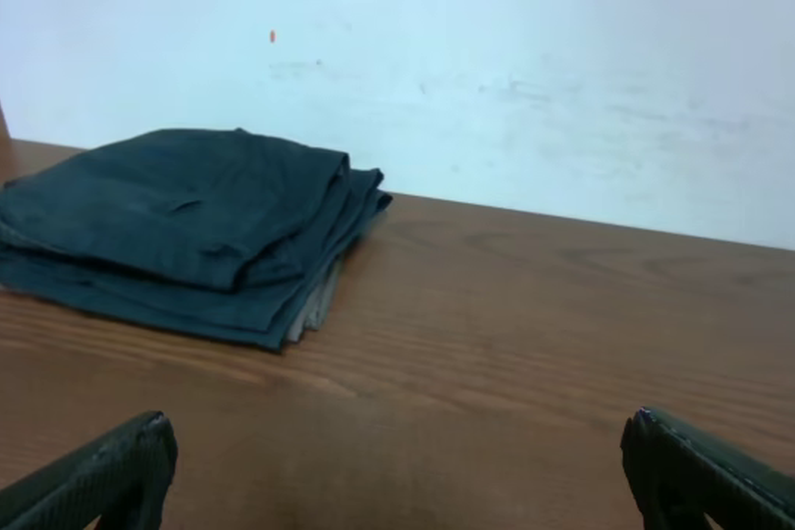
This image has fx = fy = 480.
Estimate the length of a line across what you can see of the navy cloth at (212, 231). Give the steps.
Real size: about 28.4 cm
Edges: (4, 185), (335, 259)
Apparent size = sqrt((335 - 4)^2 + (259 - 185)^2) = 339 px
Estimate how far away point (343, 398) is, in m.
0.32
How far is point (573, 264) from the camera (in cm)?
50.9
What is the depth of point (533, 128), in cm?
55.1
